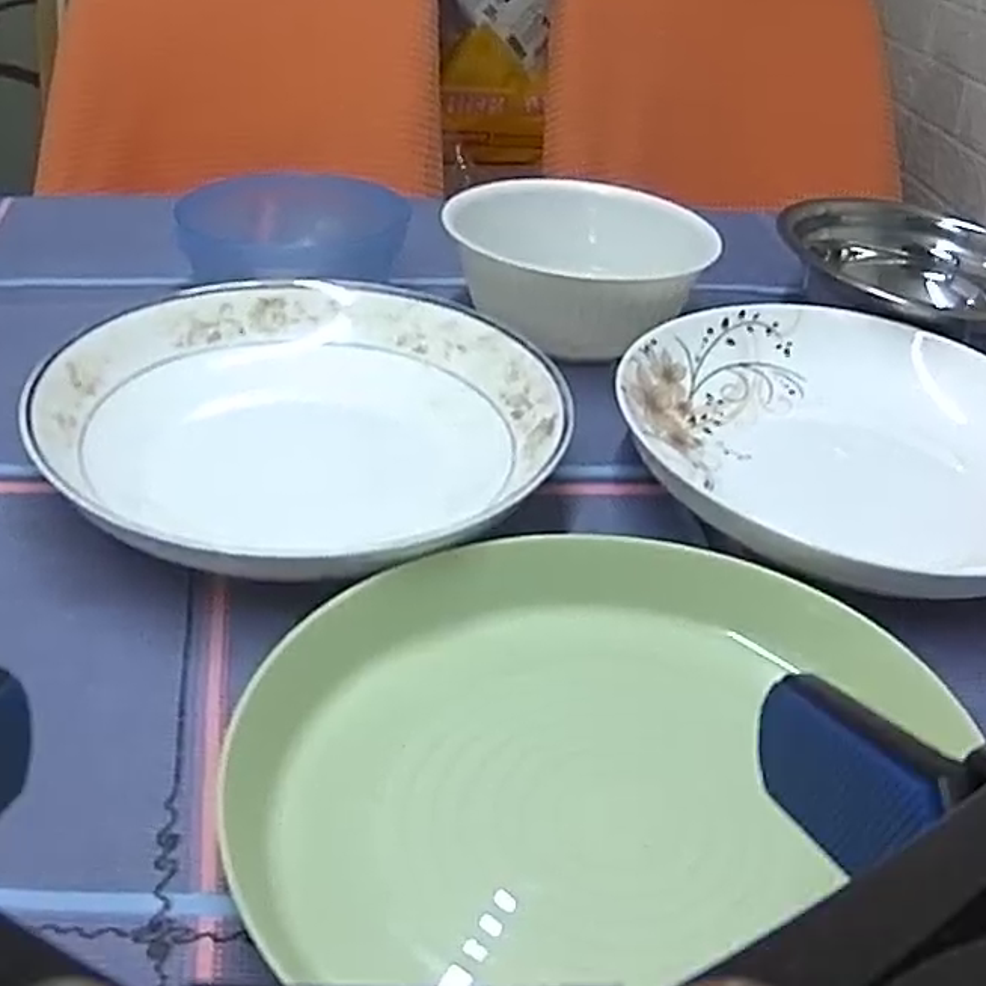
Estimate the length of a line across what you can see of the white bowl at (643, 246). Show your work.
True size: about 9.0 cm
Opposite edges: (460, 258), (693, 284)
Size in pixels = sqrt((693 - 460)^2 + (284 - 258)^2) = 234 px
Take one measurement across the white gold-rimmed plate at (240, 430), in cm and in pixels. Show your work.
True size: about 17.1 cm
Opposite edges: (21, 430), (569, 430)
Size in pixels = 569 - 21 = 548 px
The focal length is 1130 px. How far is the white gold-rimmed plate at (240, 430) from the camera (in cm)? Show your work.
Depth = focal length * true size / size in pixels = 1130 * 17.1 / 548 = 35.3 cm
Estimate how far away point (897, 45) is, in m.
1.27
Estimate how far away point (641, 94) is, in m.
1.02
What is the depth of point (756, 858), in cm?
23.5
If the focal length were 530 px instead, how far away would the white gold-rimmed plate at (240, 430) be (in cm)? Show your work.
Depth = focal length * true size / size in pixels = 530 * 17.1 / 548 = 16.5 cm
